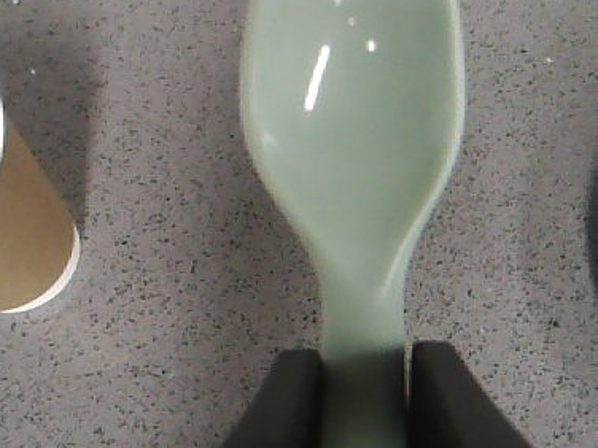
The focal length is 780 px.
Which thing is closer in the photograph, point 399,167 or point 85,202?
point 399,167

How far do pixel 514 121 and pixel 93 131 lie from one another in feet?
0.722

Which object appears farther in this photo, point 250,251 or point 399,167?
point 250,251

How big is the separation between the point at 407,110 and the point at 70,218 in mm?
287

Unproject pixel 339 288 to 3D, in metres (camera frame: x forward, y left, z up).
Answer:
(0.113, -0.006, -0.009)

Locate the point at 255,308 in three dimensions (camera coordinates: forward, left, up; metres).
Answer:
(0.380, 0.021, -0.041)

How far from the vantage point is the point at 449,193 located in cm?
39.3

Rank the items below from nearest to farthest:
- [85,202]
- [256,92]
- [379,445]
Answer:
1. [379,445]
2. [256,92]
3. [85,202]

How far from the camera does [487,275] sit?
378 mm

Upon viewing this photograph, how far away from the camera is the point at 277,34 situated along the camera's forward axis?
134 millimetres

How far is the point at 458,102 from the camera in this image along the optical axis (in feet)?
0.426

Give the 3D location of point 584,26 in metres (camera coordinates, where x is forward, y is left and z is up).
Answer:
(0.421, -0.158, 0.110)

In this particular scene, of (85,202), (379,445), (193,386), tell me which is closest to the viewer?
(379,445)

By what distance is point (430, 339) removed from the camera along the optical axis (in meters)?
0.379

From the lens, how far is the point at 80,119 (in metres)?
0.417

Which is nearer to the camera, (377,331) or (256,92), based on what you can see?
(377,331)

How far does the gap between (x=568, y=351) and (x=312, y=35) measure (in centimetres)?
27.9

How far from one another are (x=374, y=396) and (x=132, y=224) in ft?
0.991

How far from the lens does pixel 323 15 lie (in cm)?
13.5

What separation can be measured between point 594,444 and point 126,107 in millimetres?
285

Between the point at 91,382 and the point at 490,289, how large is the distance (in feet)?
0.632

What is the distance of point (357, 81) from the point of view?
131 mm

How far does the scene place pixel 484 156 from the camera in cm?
39.8
